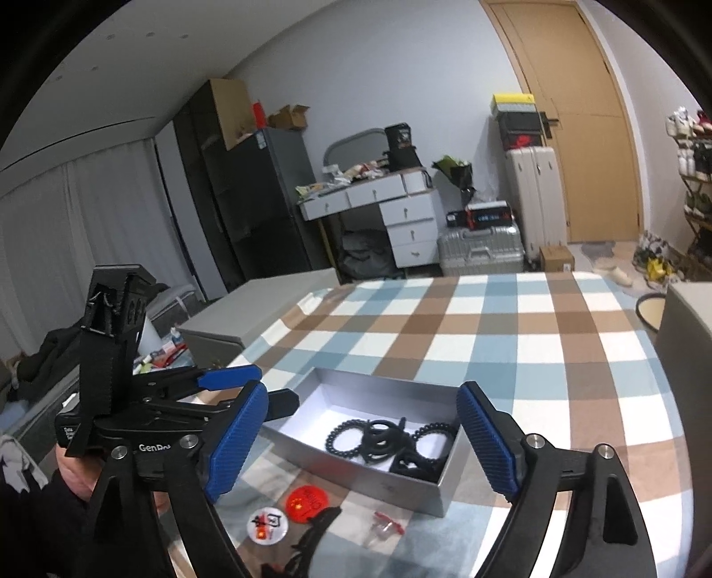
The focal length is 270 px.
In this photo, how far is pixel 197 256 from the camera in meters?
2.71

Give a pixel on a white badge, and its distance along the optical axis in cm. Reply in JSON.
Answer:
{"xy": [267, 523], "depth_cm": 18.3}

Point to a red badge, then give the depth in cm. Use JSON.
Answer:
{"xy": [309, 498], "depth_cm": 20.6}

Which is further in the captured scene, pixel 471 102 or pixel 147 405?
pixel 471 102

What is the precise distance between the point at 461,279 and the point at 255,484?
1.745 feet

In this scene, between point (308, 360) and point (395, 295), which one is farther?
point (395, 295)

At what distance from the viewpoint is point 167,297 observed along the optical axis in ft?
5.18

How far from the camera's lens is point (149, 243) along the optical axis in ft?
8.05

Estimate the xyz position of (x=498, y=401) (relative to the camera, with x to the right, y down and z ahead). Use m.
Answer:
(0.144, 0.099, 0.257)

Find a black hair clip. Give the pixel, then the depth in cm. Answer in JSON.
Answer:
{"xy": [312, 534], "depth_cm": 16.4}

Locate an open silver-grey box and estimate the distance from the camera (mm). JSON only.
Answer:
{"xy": [401, 487], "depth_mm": 162}

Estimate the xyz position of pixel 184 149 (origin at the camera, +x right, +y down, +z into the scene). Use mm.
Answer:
(-1907, -1700, 2092)

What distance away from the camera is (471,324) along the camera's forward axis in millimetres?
405

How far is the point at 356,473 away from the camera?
18.3 cm

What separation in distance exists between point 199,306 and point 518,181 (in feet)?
7.04

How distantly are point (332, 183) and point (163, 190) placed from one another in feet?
7.77

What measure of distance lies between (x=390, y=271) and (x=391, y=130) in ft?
3.26

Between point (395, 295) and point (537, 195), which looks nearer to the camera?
point (395, 295)

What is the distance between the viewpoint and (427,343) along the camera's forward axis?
396 mm

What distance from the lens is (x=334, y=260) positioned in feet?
7.22

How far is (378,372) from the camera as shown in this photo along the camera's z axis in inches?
14.52

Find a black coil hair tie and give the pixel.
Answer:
[345, 438]
